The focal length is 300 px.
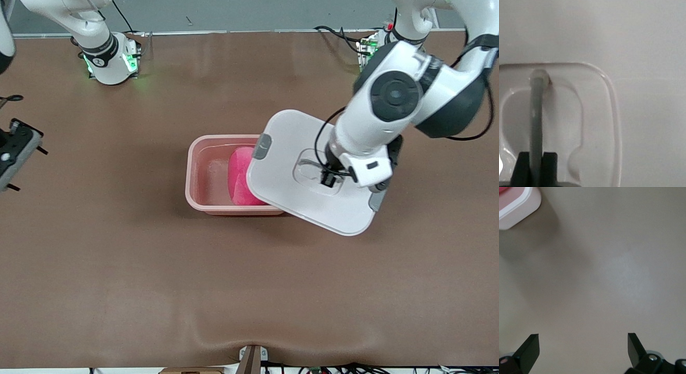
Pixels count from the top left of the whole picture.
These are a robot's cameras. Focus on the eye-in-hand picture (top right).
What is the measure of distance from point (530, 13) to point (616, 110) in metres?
0.08

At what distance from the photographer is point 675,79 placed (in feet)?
0.62

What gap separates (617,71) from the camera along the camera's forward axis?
0.587 ft

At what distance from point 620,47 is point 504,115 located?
0.08 metres

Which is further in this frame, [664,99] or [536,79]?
[664,99]

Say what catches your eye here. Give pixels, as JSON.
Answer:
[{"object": "thin clear handle", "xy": [537, 111]}]

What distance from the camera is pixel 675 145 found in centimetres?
19.8

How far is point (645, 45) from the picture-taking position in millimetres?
180

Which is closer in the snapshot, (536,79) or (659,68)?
(536,79)

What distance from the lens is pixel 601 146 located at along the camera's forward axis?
0.611 feet

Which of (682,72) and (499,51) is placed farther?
(682,72)

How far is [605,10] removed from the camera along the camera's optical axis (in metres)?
0.17

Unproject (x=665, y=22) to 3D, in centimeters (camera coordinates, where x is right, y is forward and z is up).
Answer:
(4.3, 18.1, 4.2)

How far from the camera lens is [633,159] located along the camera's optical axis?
0.632 ft

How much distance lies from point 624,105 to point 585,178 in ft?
0.17

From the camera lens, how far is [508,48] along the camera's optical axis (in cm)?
16.0

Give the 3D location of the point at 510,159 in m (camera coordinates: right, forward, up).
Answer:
(-0.047, 0.175, -0.038)

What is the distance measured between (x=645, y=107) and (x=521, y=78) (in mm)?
76
